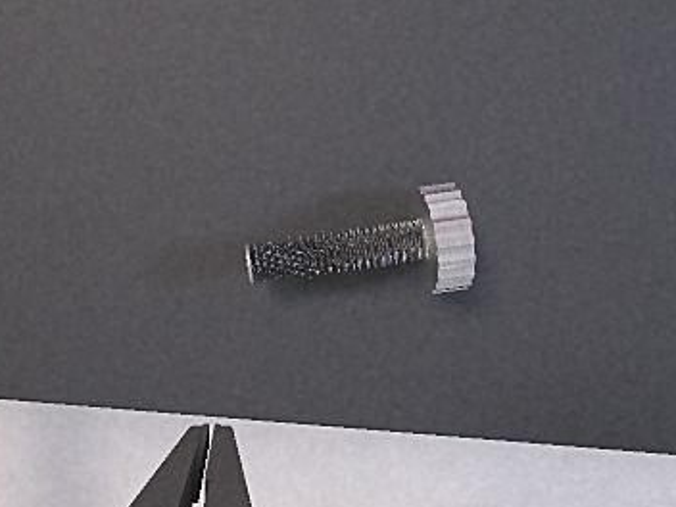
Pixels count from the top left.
Given the bolt at (419,239) and pixel (527,331), the farther one from the lens is pixel (527,331).
The 3D distance between pixel (396,160) and the bolt at (419,239) comes to 1.1 in.
The additional distance from the camera to pixel (532,454), beyond pixel (33,16), is 42.0 in.
From the camera's viewpoint, the farther of pixel (275,494) and pixel (396,160) is pixel (275,494).
Of pixel (396,369) and pixel (404,8), the one in front from the camera's view is pixel (404,8).
